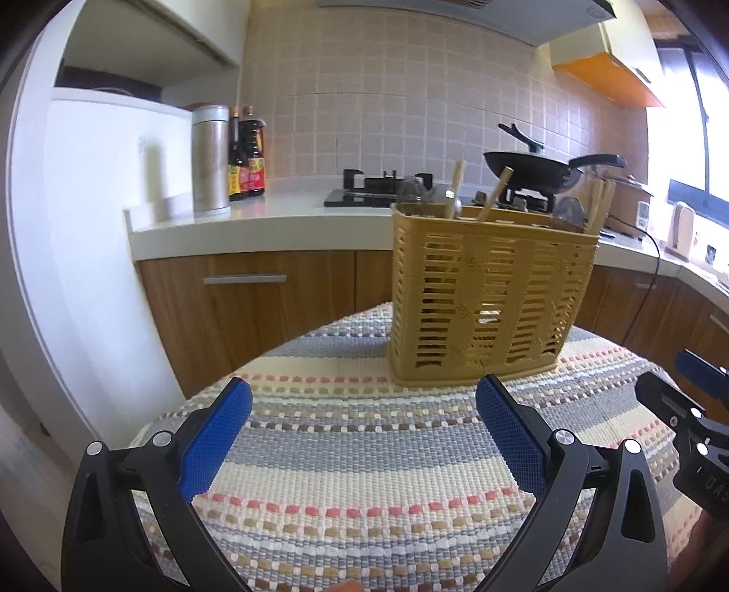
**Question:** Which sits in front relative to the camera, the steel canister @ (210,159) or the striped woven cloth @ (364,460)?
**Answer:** the striped woven cloth

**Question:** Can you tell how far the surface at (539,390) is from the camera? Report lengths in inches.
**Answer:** around 8.6 inches

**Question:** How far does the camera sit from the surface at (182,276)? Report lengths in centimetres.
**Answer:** around 39.7 centimetres

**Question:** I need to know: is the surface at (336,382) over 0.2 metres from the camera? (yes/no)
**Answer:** yes

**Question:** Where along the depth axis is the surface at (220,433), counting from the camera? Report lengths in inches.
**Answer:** around 3.0 inches

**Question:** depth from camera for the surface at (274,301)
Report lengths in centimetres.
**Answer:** around 43.1 centimetres

